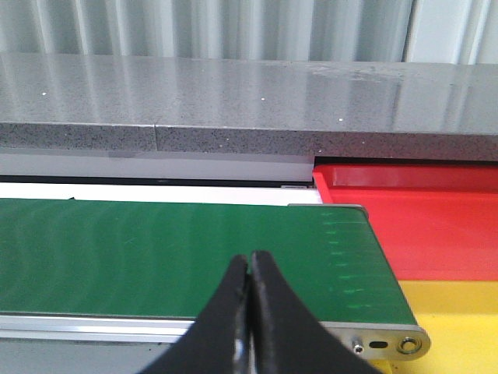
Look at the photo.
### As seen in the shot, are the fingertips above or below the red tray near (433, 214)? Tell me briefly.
The fingertips appear below the red tray near (433, 214) in the shot.

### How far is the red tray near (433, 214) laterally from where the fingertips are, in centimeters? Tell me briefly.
Roughly 23.6 centimeters right for the red tray near (433, 214).

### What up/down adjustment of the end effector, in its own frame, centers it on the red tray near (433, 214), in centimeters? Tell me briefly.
The gripper should go 14.4 centimeters down.

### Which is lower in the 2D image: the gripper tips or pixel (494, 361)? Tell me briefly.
Pixel (494, 361) is lower in the 2D image.

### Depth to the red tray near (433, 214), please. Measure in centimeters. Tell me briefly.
It's 49.0 centimeters away.

